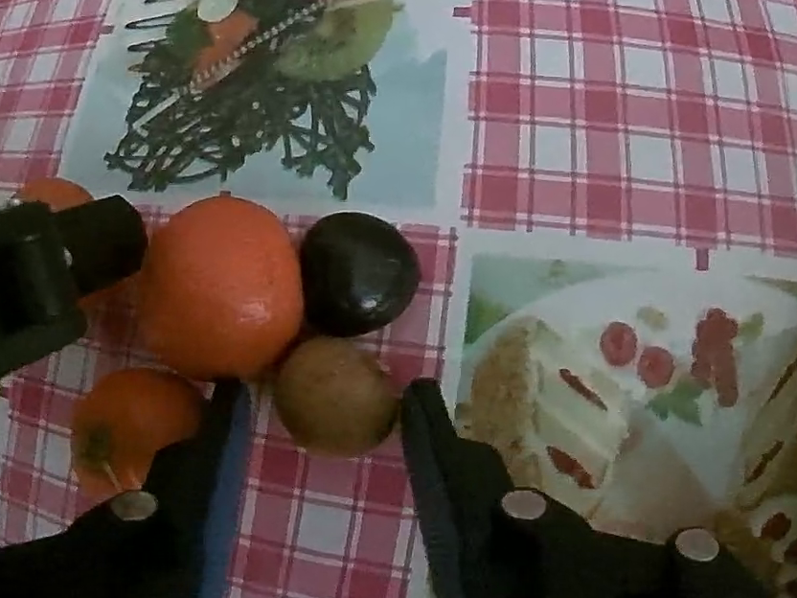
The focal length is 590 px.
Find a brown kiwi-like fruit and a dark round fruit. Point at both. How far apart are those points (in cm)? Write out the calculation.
Brown kiwi-like fruit: at (335, 401), depth ≈ 11.4 cm
Dark round fruit: at (357, 258), depth ≈ 12.2 cm
Difference in the image plane ≈ 2.9 cm
Depth difference = 12.2 − 11.4 = 0.8 cm
Distance = √(difference in the image plane² + depth difference²) = √(2.9² + 0.8²) = 3.0 cm
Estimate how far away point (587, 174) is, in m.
0.13
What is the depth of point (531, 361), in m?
0.13
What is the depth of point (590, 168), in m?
0.13
